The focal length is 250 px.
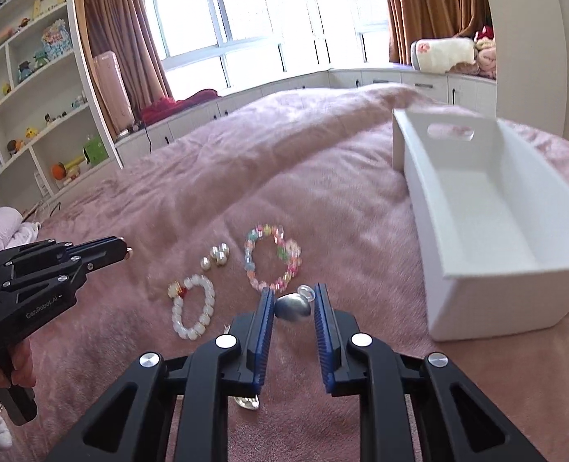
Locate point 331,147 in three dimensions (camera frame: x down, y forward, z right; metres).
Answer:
(-0.154, 0.445, 0.086)

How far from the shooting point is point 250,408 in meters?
0.162

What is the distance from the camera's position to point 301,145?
44.5cm

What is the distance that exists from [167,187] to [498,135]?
566mm

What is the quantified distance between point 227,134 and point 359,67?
5.037ft

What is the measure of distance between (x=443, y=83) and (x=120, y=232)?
1762 millimetres

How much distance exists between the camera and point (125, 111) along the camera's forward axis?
49.76 inches

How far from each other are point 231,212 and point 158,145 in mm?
1307

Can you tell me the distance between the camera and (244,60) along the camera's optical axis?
2.012 metres

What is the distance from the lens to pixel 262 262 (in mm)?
268

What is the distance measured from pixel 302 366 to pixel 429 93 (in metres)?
1.763

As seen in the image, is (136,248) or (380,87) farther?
(380,87)

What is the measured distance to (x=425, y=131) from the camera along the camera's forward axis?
308 millimetres

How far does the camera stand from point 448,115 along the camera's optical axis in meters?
0.280

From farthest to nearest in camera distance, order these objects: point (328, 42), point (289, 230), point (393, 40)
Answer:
1. point (328, 42)
2. point (393, 40)
3. point (289, 230)

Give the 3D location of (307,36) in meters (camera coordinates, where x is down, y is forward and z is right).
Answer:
(-2.207, 2.226, 0.238)

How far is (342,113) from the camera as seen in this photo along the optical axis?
1.673ft

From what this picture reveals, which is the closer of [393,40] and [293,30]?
[393,40]

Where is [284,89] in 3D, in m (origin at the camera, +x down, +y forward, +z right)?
(-1.070, 1.694, -0.007)

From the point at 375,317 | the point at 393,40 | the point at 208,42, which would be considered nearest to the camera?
the point at 375,317

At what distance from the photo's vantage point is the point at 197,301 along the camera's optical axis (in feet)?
0.814

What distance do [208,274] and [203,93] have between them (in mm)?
1535

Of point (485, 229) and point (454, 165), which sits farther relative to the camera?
point (454, 165)
